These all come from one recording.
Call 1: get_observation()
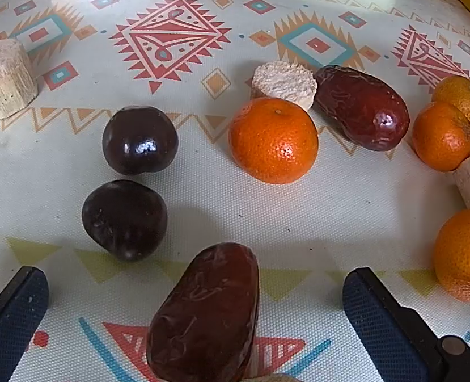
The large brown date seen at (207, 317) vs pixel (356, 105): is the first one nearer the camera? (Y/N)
Y
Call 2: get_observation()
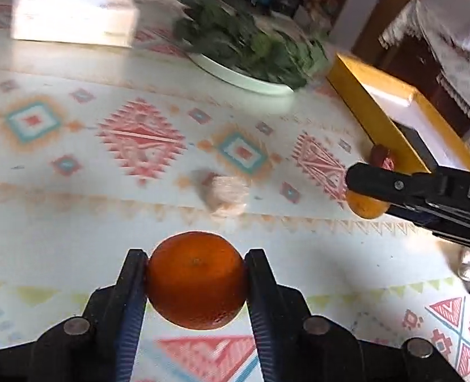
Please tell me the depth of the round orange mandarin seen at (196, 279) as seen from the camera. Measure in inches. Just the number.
4.3
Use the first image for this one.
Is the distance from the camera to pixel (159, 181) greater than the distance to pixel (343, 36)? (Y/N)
N
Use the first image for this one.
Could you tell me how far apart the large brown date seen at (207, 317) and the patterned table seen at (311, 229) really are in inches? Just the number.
2.5
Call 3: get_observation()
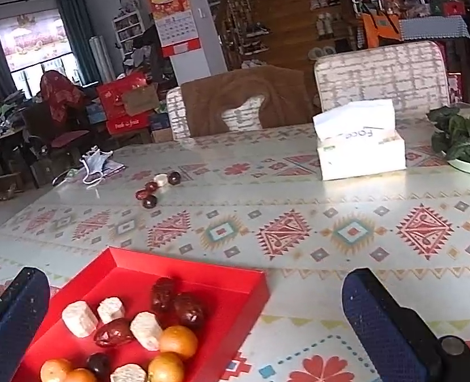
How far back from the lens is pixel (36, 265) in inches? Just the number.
20.2
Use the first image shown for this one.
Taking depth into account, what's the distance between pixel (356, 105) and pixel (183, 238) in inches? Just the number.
3.5
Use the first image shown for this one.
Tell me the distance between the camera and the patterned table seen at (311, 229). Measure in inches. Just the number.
5.2
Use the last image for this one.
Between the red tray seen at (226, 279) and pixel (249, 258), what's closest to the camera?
red tray seen at (226, 279)
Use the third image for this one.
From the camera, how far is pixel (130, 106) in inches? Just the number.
111.2
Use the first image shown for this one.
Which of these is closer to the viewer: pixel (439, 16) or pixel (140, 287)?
pixel (140, 287)
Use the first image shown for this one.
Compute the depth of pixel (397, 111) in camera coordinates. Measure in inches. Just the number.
5.4
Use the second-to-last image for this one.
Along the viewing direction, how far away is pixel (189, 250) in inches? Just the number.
4.5
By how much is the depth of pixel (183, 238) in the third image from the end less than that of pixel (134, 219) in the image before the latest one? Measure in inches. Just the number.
3.8
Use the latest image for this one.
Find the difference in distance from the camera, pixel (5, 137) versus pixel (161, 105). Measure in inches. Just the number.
19.2
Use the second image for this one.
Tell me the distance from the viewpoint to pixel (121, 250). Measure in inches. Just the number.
8.0
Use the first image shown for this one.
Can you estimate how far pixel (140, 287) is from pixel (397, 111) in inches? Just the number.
4.9
